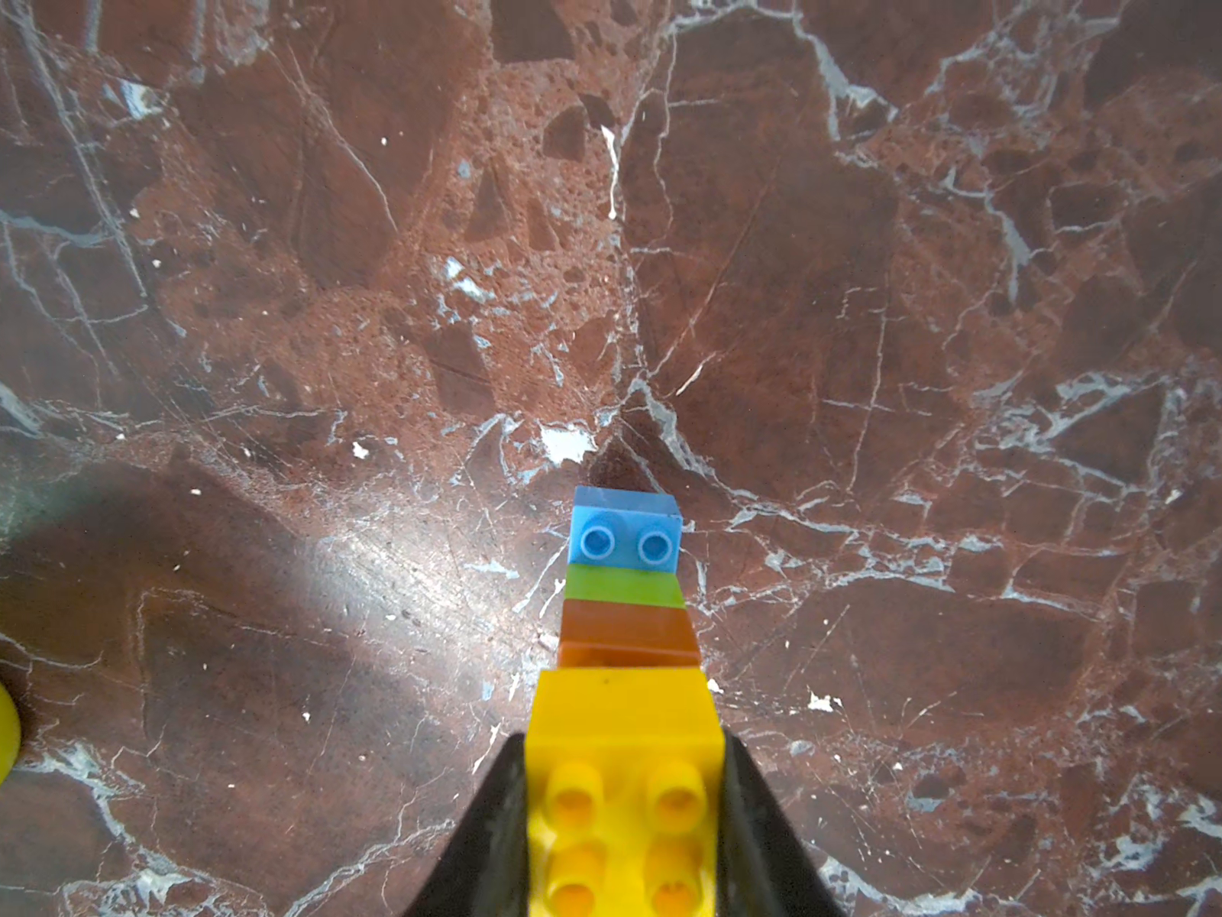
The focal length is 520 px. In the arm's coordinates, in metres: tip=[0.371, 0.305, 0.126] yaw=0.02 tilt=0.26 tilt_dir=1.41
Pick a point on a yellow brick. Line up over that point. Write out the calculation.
Yellow brick: at (623, 743)
Spot straight below the gripper: (623, 756)
Gap right in the image ≈ -0.001 m
Gap up in the image ≈ 0.011 m
Image right, in the arm's axes = (cos(yaw), sin(yaw)) = (cos(0.02), sin(0.02)) = (1.000, 0.020)
Image up, in the arm's axes = (-sin(yaw), cos(yaw)) = (-0.020, 1.000)
Move = gap right × image right + gap up × image up = -0.001 × (1.000, 0.020) + 0.011 × (-0.020, 1.000) = (-0.001, 0.011) m
Goal = tip + move = (0.371, 0.305) + (-0.001, 0.011) = (0.370, 0.316) m
Distance to move = √((-0.001)² + 0.011²) = 0.011 m
Lined up before the move (within 0.02 m)? 0.011 < 0.02, so yes
